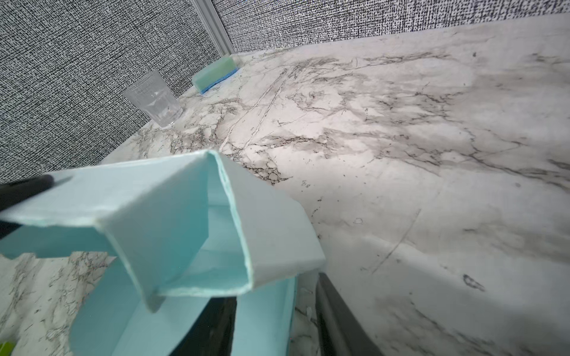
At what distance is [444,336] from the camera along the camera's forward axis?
0.10 meters

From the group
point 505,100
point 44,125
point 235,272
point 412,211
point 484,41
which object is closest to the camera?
point 235,272

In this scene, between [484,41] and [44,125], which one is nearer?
[484,41]

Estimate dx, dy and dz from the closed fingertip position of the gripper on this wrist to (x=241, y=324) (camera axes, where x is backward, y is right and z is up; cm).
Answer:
(-4.4, -2.3, -5.0)

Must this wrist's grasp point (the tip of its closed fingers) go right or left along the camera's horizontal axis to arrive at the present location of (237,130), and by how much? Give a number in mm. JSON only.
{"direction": "left", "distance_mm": 59}

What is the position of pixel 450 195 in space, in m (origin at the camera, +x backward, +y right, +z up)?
(-0.135, 0.118, -0.016)

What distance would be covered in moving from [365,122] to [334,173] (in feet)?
0.23

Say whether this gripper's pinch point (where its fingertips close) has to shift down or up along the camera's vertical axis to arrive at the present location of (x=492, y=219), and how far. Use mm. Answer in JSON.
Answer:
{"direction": "up", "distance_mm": 23}

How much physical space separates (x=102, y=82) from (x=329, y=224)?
2.149ft

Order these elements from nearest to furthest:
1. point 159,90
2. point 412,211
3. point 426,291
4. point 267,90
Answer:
point 426,291
point 412,211
point 267,90
point 159,90

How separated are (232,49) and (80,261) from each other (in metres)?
0.65

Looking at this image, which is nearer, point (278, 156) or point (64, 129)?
point (278, 156)

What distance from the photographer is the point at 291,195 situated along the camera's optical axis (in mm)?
188

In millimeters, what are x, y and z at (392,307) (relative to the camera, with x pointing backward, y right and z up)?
(-112, 65, -72)

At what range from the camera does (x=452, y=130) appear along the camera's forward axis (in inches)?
6.42

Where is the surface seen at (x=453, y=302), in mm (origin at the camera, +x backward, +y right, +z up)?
(-104, 92, -64)

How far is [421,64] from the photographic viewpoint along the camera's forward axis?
0.23 meters

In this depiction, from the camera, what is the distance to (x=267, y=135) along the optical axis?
10.63 inches

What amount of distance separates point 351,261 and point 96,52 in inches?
27.35

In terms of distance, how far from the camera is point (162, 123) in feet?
1.48

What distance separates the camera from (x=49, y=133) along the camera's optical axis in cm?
47.7

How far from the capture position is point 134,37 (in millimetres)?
531

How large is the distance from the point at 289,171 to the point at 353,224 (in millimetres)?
85

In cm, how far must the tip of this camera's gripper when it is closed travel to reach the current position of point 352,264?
6.5

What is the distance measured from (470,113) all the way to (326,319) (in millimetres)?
196

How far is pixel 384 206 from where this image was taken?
14.8cm

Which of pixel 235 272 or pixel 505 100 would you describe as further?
pixel 505 100
